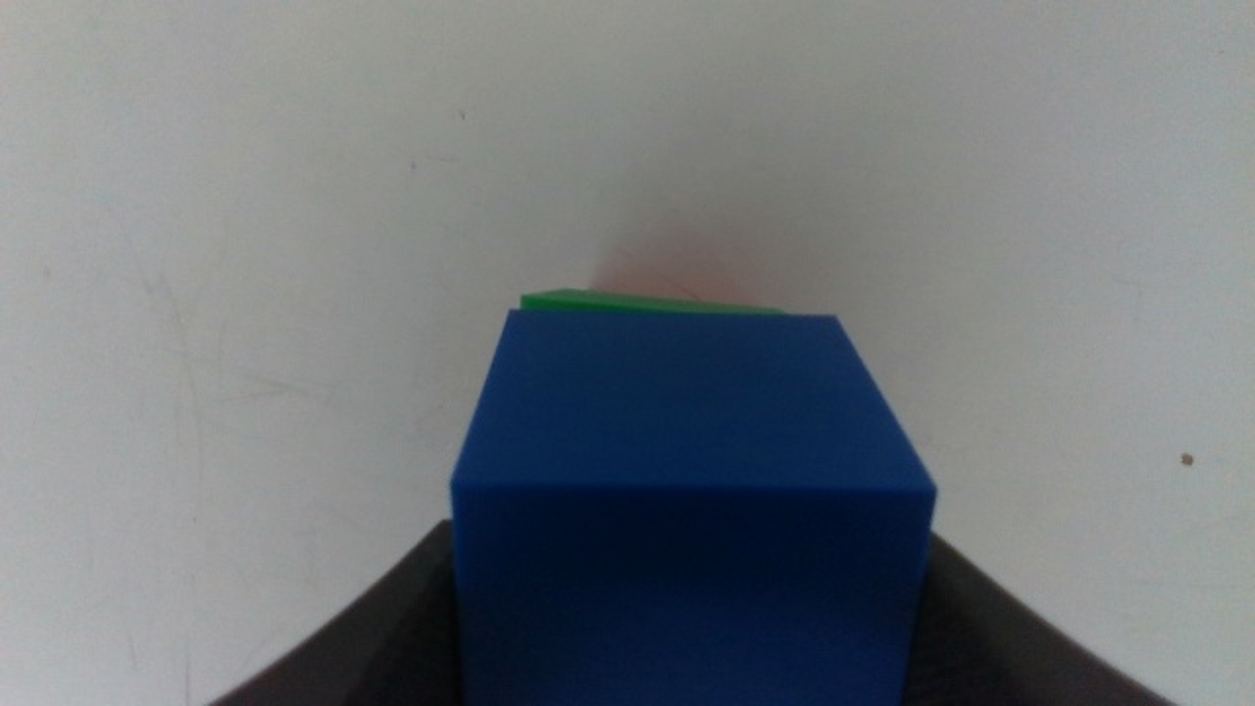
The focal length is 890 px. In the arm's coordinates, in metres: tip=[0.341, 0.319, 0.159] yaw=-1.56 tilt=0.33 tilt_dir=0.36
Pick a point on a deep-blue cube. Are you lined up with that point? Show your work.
Deep-blue cube: at (695, 491)
Spot straight below the gripper: (677, 587)
Gap right in the image ≈ 0.003 m
Gap up in the image ≈ 0.017 m
Image right, in the arm's axes = (cos(yaw), sin(yaw)) = (cos(-1.56), sin(-1.56)) = (0.011, -1.000)
Image up, in the arm's axes = (-sin(yaw), cos(yaw)) = (1.000, 0.011)
Move = gap right × image right + gap up × image up = 0.003 × (0.011, -1.000) + 0.017 × (1.000, 0.011) = (0.017, -0.003) m
Target = tip + move = (0.341, 0.319) + (0.017, -0.003) = (0.358, 0.316) m
Length of the move = √(0.017² + (-0.003)²) = 0.017 m
Lined up (within 0.02 m)? 0.017 < 0.02, so yes
